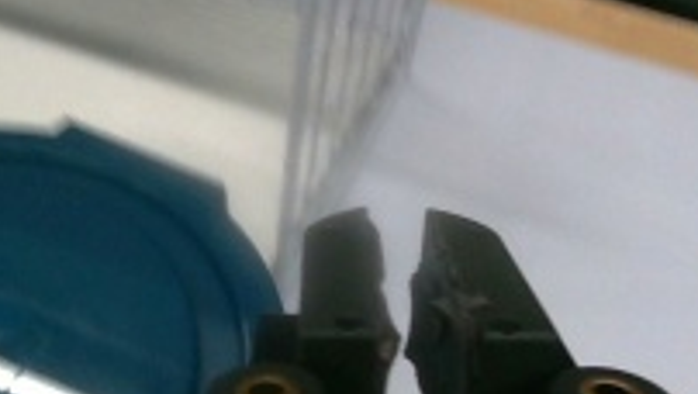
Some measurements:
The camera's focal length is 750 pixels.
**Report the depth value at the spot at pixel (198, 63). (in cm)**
32.0 cm

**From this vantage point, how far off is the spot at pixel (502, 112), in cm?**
34.8 cm

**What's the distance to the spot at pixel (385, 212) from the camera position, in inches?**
11.4 in

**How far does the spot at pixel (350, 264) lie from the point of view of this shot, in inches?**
3.4 in

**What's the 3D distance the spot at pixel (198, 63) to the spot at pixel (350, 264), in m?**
0.251 m

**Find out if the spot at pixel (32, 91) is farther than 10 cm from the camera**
yes

